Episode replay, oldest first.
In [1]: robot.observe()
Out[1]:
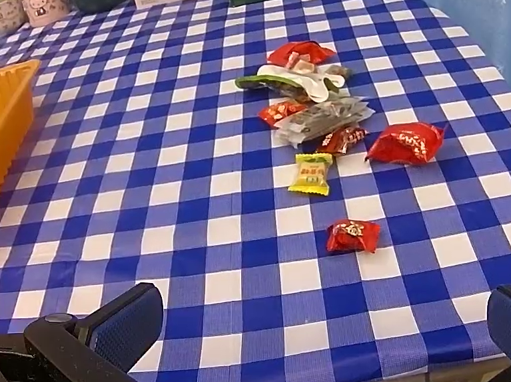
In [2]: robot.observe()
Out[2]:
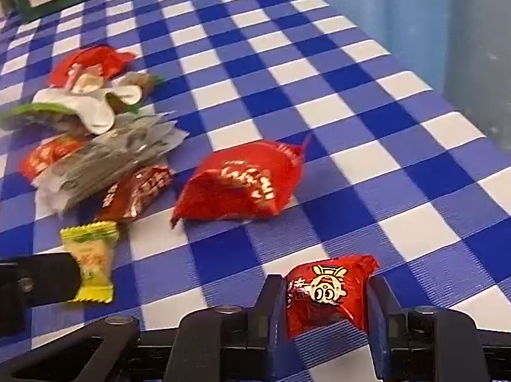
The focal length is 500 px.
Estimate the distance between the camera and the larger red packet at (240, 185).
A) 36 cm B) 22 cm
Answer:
B
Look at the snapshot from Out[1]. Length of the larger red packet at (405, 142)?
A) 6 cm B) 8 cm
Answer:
A
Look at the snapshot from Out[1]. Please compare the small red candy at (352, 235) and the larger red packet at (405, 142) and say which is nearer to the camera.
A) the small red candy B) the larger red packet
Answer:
A
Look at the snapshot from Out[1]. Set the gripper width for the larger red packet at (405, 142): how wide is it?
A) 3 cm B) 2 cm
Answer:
A
